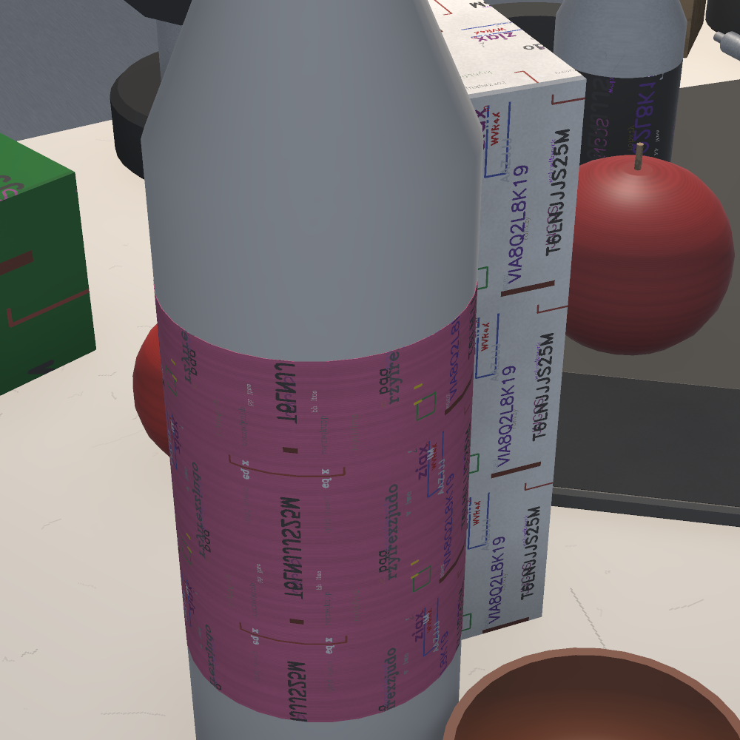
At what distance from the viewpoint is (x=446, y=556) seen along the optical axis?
38.0 centimetres

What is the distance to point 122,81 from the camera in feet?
2.42

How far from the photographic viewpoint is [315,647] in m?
0.37

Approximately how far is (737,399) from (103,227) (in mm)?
299

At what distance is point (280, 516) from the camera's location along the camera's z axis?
1.154 ft

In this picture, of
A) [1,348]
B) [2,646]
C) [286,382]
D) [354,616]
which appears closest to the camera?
[286,382]

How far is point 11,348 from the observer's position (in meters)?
0.57

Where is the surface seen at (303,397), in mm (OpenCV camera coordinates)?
(-15, 6, 332)

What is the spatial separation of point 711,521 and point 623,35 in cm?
20.4

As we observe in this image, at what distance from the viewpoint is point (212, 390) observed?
0.34 m

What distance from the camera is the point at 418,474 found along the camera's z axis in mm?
355

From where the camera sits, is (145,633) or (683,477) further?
(683,477)

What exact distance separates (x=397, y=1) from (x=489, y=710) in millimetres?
207

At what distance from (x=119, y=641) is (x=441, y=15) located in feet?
0.69

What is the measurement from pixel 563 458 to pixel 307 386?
0.22 m

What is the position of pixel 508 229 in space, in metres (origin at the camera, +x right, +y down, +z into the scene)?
(0.036, -0.036, 0.393)

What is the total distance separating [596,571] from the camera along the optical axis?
496mm

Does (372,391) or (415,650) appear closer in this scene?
(372,391)

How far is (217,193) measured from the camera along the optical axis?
31.1 centimetres

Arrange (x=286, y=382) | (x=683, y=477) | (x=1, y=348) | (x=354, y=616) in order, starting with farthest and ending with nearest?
(x=1, y=348) > (x=683, y=477) > (x=354, y=616) > (x=286, y=382)

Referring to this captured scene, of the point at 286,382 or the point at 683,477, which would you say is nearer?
the point at 286,382

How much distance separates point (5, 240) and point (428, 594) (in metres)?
0.25

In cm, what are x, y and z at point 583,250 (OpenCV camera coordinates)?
(7.8, -4.4, 55.7)
